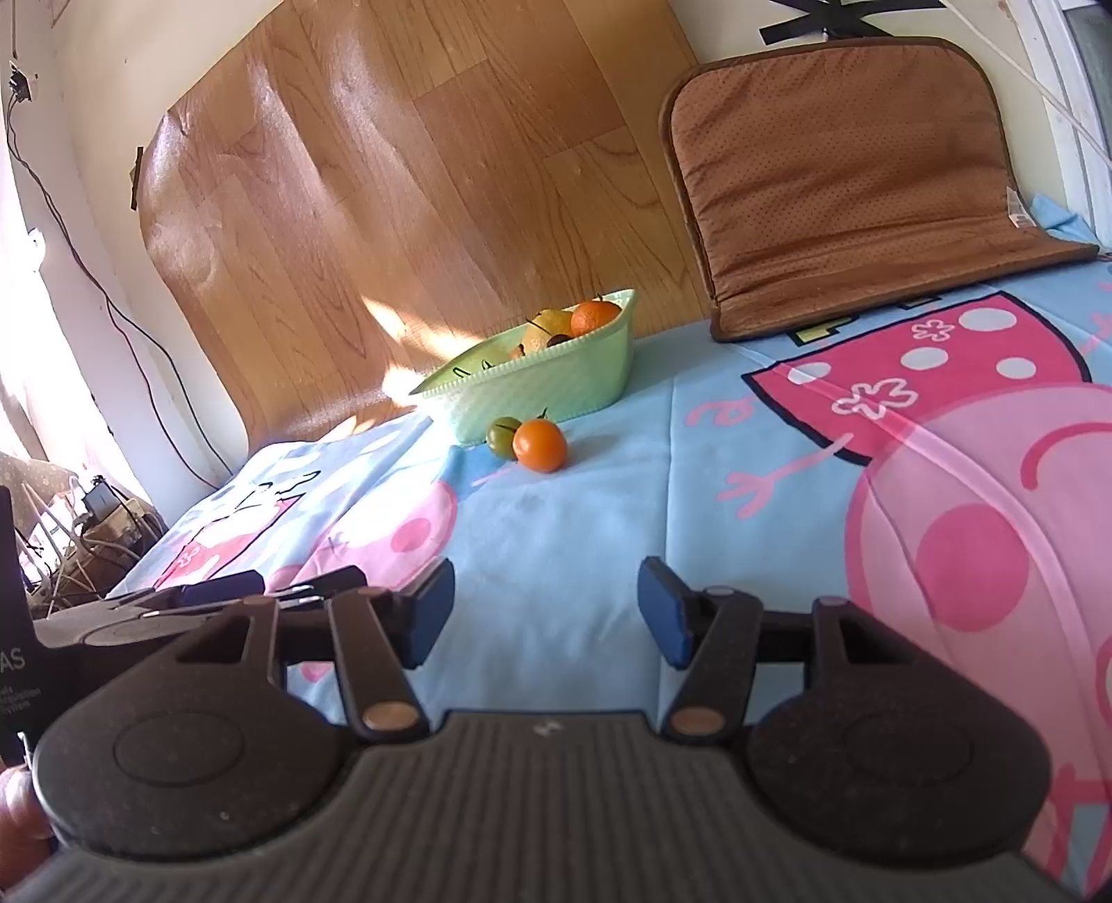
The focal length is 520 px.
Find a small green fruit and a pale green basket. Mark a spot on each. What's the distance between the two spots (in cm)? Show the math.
Small green fruit: pixel (501, 436), depth: about 32.7 cm
Pale green basket: pixel (557, 390), depth: about 34.5 cm
Difference in the image plane: about 4.7 cm
Depth difference = 34.5 - 32.7 = 1.8 cm
Straight-line distance = sqrt(difference in the image plane^2 + depth difference^2) = sqrt(4.7^2 + 1.8^2) = 5.0 cm
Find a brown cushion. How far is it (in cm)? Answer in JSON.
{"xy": [855, 174], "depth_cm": 37.5}
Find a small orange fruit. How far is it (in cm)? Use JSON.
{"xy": [541, 445], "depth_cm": 28.7}
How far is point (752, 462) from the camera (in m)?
0.22
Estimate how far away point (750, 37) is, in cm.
35.1
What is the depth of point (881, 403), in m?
0.21
